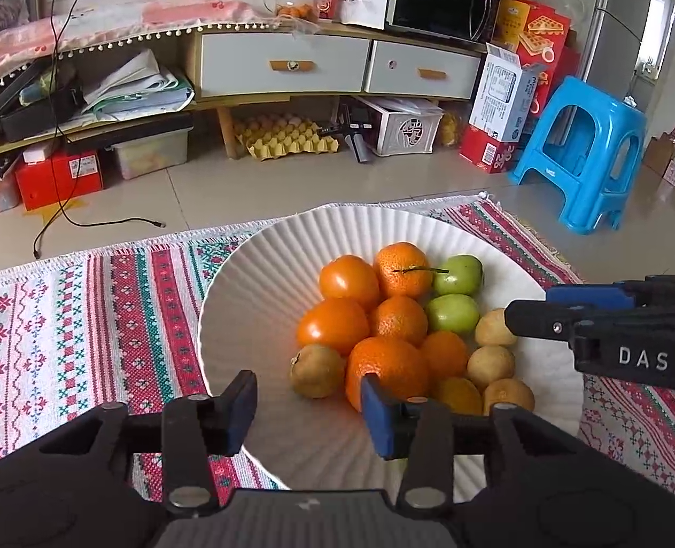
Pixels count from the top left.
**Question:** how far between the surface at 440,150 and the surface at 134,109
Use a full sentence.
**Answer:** The surface at 134,109 lies at a distance from the surface at 440,150 of about 104.4 cm.

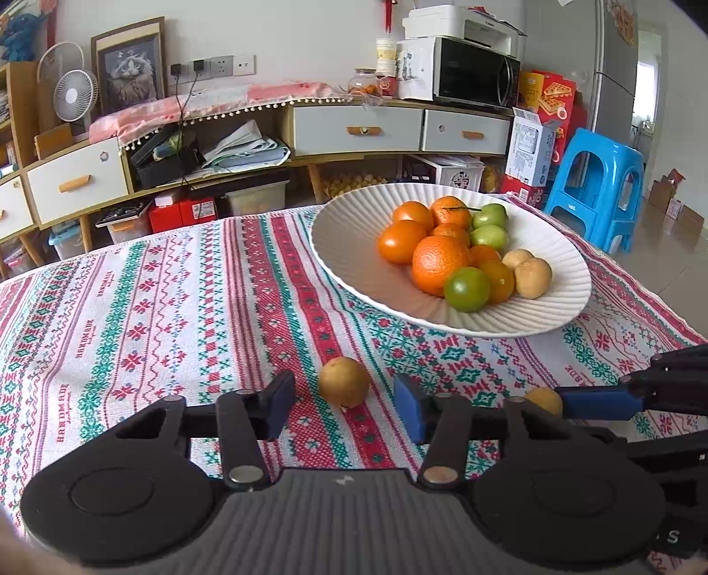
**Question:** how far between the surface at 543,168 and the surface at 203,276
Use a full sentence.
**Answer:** The surface at 203,276 lies at a distance from the surface at 543,168 of about 143.4 cm.

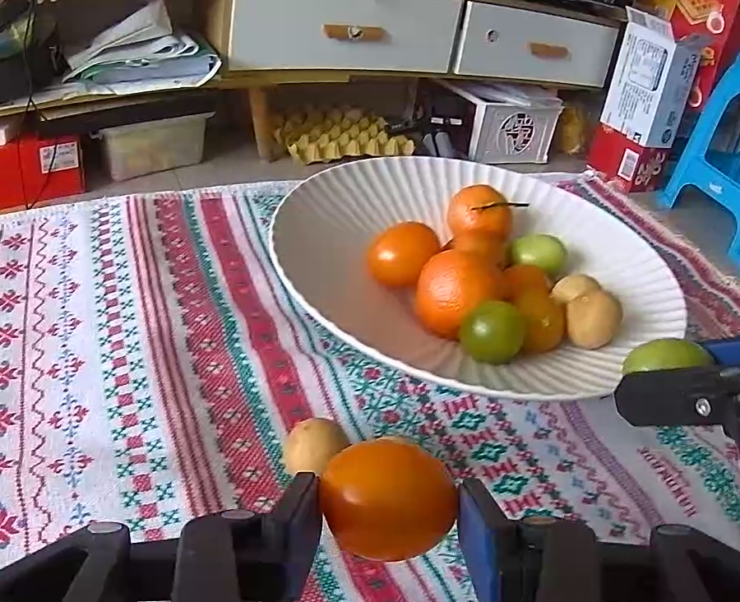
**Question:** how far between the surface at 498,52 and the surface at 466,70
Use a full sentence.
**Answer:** The surface at 466,70 lies at a distance from the surface at 498,52 of about 8.8 cm.

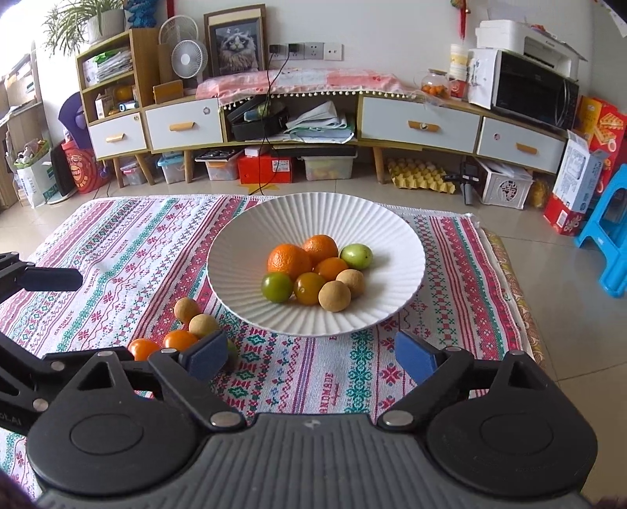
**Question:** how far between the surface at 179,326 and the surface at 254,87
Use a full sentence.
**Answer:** The surface at 254,87 lies at a distance from the surface at 179,326 of about 101.0 cm.

